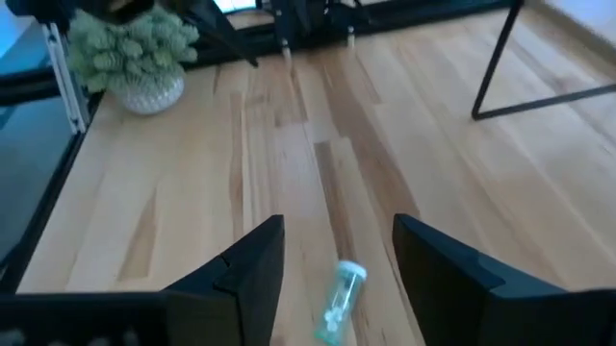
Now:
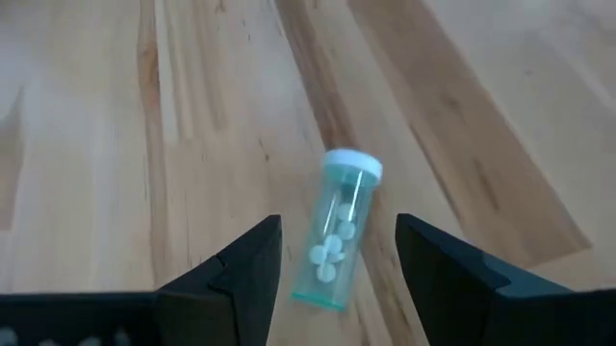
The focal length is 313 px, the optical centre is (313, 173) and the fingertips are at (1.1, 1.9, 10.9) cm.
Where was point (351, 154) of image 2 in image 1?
[351, 264]
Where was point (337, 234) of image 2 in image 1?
[340, 307]
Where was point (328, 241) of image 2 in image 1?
[335, 310]
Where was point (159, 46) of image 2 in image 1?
[243, 176]
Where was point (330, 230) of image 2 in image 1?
[336, 304]
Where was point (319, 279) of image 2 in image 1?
[327, 329]
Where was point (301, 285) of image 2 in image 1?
[318, 332]
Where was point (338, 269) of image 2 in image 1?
[338, 325]
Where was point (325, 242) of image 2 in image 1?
[333, 310]
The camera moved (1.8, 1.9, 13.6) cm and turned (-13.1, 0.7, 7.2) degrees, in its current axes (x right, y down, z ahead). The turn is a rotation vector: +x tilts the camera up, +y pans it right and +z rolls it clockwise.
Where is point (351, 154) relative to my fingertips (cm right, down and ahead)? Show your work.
In image 1: (351, 264)
Lens distortion: small
With the camera's turn undone = (351, 264) rotated by (13.1, -0.7, -7.2) degrees = (352, 185)
Disparity in y = 185 - 154 = 31 px
Pixels from centre = 185 - 173 = 12 px
Depth = (focal length * move down - pixels from centre * move ahead) / disparity = (313 * 1.9 - 12 * 13.6) / 31 = (594.7 - 163.2) / 31 = 431.5 / 31 = 13.9 cm
Right of the camera = (x - centre x) * depth / focal length = (351 - 313) * 13.9 / 313 = 1.7 cm
Down from the camera = (y - centre y) * depth / focal length = (154 - 173) * 13.9 / 313 = -0.8 cm
Offset = (right, down, depth) - fingertips = (1.7, -0.8, 13.9) - (1.1, 1.9, 10.9) = (0.6, -2.7, 3.0) cm
If I closed now, would that point be between the fingertips? no
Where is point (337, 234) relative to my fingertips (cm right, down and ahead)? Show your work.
In image 1: (340, 307)
Lens distortion: small, but there's too little parallax to triangulate reliably
Estimated depth ≈ 13.1 cm
Right of the camera = (x - centre x) * depth / focal length = (337 - 313) * 13.1 / 313 = 1.0 cm
Down from the camera = (y - centre y) * depth / focal length = (234 - 173) * 13.1 / 313 = 2.6 cm
Offset = (right, down, depth) - fingertips = (1.0, 2.6, 13.1) - (1.1, 1.9, 10.9) = (-0.1, 0.7, 2.2) cm
If I closed now, would that point be between the fingertips? no
